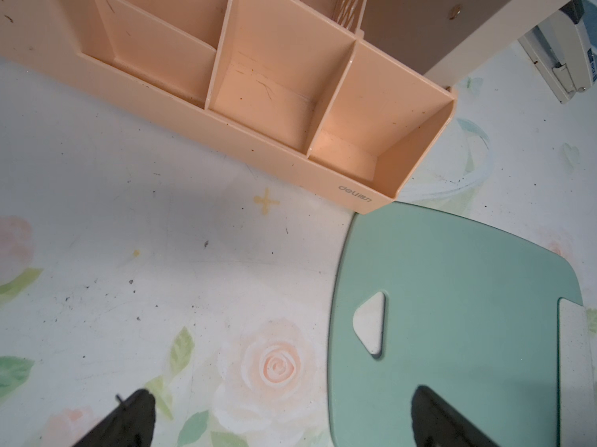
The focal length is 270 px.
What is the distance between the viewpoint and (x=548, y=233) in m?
0.366

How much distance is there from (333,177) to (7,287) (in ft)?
0.792

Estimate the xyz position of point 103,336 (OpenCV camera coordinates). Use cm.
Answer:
(-14.1, 7.7, 18.2)

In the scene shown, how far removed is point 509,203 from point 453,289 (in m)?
0.144

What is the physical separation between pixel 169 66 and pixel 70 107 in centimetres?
8.4

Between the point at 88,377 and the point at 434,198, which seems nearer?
the point at 88,377

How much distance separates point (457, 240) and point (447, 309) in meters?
0.074

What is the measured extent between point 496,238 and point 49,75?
45.7cm

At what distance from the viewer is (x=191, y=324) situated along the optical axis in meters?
0.203

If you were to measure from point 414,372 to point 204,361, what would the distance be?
7.77 inches

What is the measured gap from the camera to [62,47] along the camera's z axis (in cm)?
16.2

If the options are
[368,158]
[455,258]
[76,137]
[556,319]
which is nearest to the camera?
[76,137]

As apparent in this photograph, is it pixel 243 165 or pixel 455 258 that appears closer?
pixel 243 165

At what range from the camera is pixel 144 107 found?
19.6cm

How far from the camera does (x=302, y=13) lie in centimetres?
17.0

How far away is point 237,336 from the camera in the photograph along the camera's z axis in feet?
0.698

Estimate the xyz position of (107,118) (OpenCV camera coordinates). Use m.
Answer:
(-0.153, -0.078, 0.207)

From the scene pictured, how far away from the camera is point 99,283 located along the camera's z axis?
187mm

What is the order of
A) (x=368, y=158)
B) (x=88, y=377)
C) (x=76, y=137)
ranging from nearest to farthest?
(x=88, y=377) < (x=76, y=137) < (x=368, y=158)

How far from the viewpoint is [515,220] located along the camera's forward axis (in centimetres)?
34.9

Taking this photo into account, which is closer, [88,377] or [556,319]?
[88,377]

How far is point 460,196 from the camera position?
12.73 inches

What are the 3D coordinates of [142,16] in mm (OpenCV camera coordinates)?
(-96, -120, 164)
